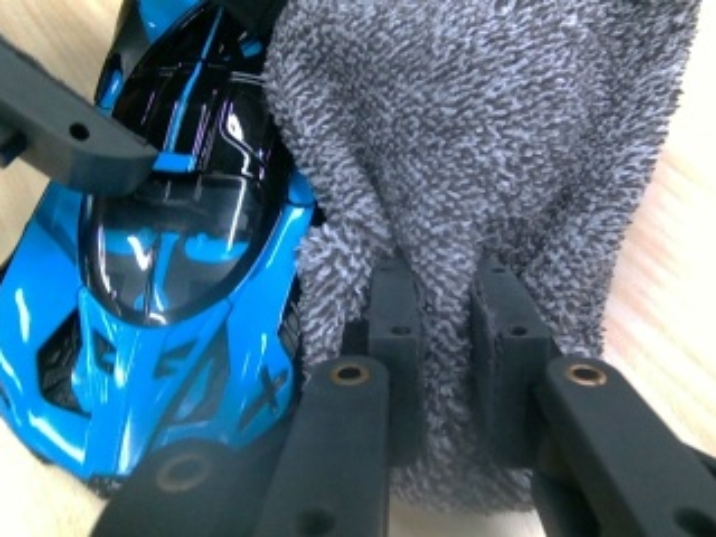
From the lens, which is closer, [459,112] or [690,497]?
[690,497]

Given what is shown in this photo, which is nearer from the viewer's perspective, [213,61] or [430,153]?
[430,153]

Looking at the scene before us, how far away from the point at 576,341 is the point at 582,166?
3.4 cm

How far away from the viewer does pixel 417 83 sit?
0.281 feet

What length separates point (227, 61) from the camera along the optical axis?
120mm

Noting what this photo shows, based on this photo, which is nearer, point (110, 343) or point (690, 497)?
point (690, 497)

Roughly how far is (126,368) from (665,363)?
0.412 feet

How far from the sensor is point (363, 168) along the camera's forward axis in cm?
9.3

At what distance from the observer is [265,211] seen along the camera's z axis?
108 mm

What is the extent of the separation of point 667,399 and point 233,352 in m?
0.103

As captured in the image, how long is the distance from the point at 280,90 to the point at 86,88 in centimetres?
10.0

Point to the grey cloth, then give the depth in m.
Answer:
[484,135], 0.082 m

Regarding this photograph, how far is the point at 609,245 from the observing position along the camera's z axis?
8.6cm

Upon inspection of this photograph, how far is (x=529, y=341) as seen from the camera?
6.4 centimetres

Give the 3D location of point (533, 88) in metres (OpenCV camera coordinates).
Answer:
(0.031, -0.032, 0.084)

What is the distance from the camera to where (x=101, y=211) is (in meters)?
0.110

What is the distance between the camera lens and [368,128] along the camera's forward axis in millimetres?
91

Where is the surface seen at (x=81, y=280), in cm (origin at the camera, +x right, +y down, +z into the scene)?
(-5.8, 0.3, 10.7)
